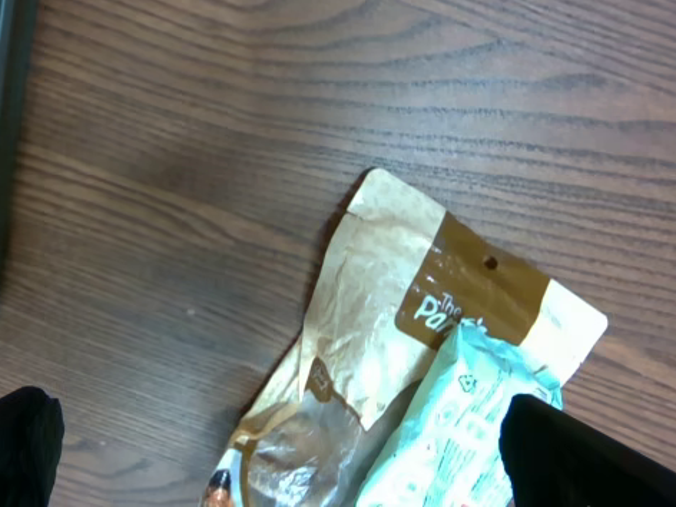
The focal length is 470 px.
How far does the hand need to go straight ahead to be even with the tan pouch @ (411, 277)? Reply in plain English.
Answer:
The forward distance from the fingertips along the gripper's axis to the tan pouch @ (411, 277) is 0.123 meters.
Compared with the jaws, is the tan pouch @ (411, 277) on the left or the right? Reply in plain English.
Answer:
In this image, the tan pouch @ (411, 277) sits on the gripper's right.
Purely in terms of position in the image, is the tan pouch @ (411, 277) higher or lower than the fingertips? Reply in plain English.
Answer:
In the image, the tan pouch @ (411, 277) appears higher than the fingertips.
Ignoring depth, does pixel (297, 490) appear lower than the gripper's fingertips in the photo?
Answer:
Yes.
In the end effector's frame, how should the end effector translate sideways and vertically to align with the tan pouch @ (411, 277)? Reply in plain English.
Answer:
To line the gripper up with the tan pouch @ (411, 277) in its own frame, it should move 0.066 meters right and 0.037 meters down.
